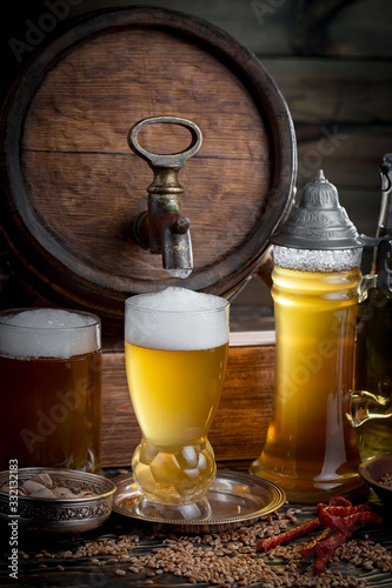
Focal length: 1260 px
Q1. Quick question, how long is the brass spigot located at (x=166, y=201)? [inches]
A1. 5.3

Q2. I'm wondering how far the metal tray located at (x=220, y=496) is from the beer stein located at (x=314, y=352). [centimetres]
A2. 14.4

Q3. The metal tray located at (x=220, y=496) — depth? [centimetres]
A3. 104.3

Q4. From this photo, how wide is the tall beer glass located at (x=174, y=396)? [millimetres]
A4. 69

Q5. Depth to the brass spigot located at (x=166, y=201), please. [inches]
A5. 41.6

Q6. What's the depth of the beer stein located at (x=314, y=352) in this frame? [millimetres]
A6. 1051

